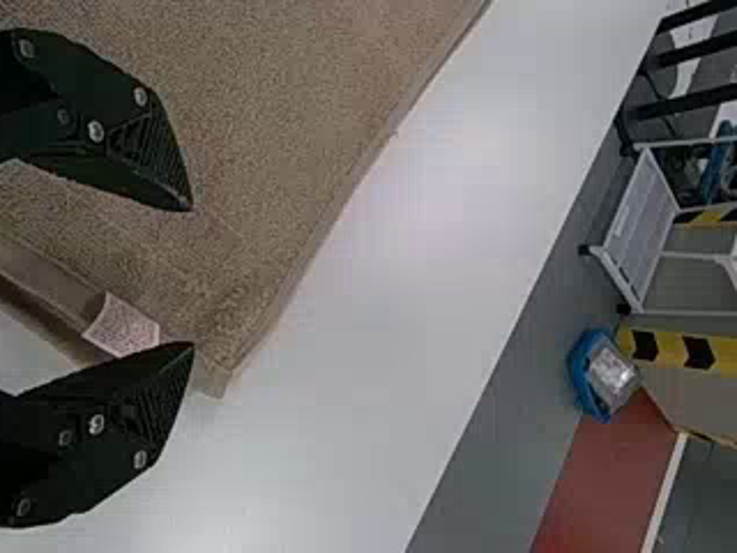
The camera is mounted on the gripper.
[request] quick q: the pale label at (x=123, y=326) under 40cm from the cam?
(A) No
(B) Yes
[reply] (B)
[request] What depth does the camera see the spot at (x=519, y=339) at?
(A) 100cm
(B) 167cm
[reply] (B)
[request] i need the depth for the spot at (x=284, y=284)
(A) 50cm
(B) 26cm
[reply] (B)
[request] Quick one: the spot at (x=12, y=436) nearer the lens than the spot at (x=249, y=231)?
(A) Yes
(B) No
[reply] (A)
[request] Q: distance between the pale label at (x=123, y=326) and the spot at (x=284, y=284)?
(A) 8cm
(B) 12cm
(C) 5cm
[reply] (A)
